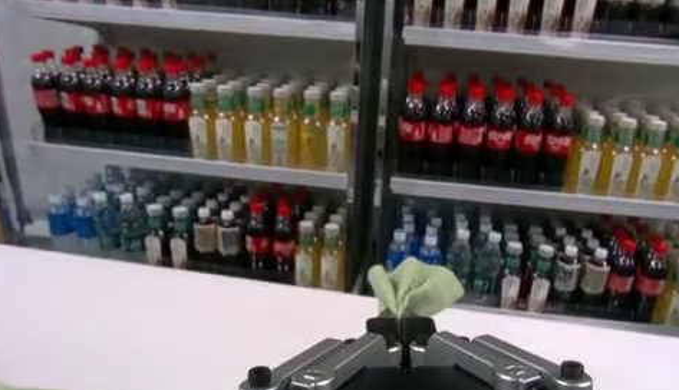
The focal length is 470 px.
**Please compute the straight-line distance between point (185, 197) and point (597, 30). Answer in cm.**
approx 119.9 centimeters

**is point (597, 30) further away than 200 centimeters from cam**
No.

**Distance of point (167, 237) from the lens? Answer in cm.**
About 137.8 centimeters from the camera.

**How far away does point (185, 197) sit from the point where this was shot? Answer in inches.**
Estimated at 57.6 inches.

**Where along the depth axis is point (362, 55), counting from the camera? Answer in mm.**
Depth: 1021 millimeters.

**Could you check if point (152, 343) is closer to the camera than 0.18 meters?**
No.

